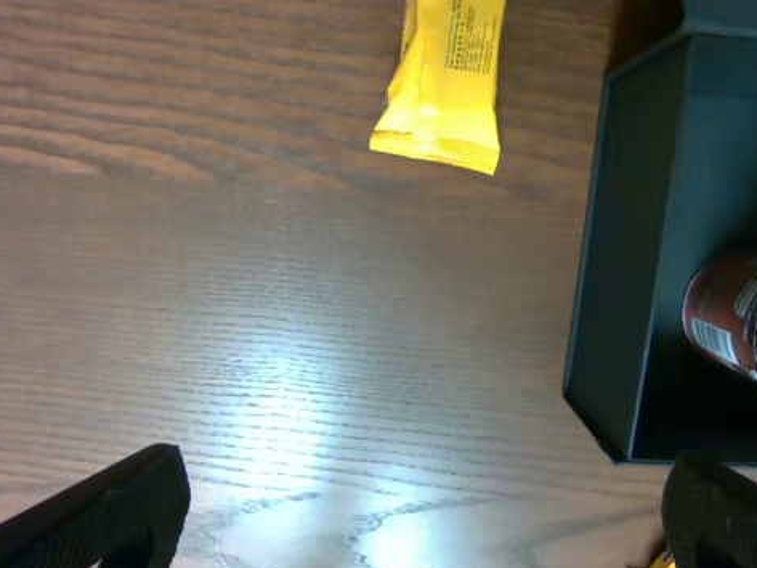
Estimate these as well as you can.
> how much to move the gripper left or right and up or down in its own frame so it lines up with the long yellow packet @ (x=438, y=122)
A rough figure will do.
Move 1 cm right and 3 cm up.
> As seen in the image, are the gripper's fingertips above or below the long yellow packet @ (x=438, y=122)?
In the image, the gripper's fingertips are below the long yellow packet @ (x=438, y=122).
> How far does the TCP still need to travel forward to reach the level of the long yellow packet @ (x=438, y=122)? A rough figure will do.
Looks like 19 cm.
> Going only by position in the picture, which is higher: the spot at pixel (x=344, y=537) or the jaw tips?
The jaw tips are higher in the picture.
